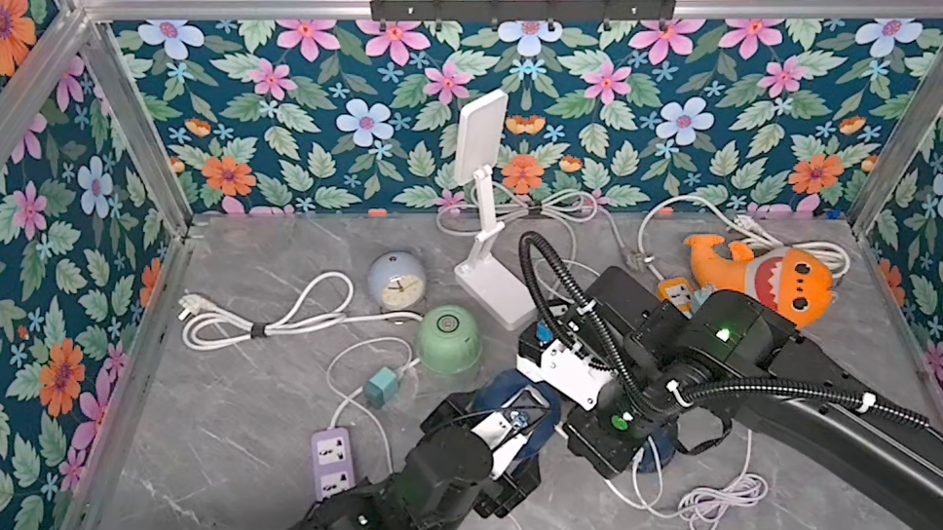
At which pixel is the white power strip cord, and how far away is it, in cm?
(750, 230), 118.3 cm
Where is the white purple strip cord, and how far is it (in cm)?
(324, 298), 111.5 cm
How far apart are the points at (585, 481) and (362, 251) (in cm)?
52.7
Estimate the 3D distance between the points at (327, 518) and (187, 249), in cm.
77.3
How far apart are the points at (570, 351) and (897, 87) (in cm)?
77.4
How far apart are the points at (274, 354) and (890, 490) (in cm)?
83.2
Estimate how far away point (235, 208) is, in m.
1.248
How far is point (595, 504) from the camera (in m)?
0.913
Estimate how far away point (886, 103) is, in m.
1.092
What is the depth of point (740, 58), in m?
1.036
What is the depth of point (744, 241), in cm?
115.9
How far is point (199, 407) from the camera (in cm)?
99.8
